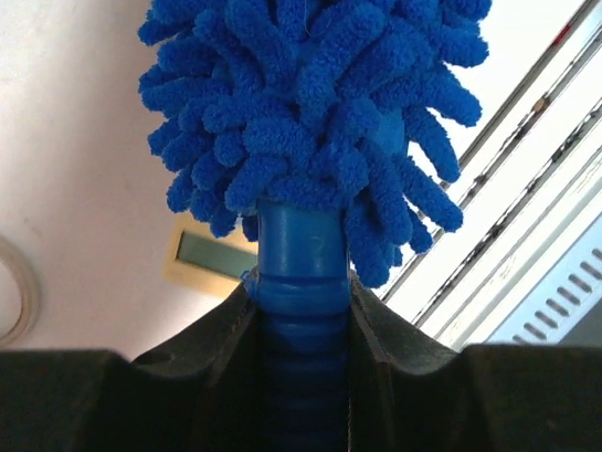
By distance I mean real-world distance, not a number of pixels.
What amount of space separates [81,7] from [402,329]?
30.9cm

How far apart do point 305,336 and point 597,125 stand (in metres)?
0.26

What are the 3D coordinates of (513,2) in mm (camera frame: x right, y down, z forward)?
(130, -136, 260)

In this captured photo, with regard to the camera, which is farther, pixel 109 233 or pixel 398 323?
pixel 109 233

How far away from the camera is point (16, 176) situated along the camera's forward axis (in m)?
0.32

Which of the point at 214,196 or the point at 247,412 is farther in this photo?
the point at 214,196

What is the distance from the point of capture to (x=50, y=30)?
0.29m

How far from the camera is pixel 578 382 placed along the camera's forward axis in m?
0.03

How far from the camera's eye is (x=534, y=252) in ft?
0.94

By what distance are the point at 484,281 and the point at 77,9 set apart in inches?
12.99

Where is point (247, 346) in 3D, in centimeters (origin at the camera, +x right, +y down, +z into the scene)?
(-1.1, 2.5, 9.0)

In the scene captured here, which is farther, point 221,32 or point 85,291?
point 85,291

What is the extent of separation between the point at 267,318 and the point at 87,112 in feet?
0.85

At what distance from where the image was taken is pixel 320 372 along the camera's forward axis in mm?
108

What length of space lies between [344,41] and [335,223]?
0.138 ft

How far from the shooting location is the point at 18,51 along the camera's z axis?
299 mm

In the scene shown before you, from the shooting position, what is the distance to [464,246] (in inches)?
11.43

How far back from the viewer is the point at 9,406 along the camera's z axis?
0.03 meters

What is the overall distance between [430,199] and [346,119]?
3.0 cm

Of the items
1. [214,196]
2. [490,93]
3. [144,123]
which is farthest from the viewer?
[144,123]

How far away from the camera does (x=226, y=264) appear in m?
0.30

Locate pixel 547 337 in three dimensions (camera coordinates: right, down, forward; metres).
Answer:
(0.170, 0.077, 0.295)

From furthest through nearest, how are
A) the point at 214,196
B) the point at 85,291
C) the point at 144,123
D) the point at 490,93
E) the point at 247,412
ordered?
the point at 85,291
the point at 144,123
the point at 490,93
the point at 214,196
the point at 247,412
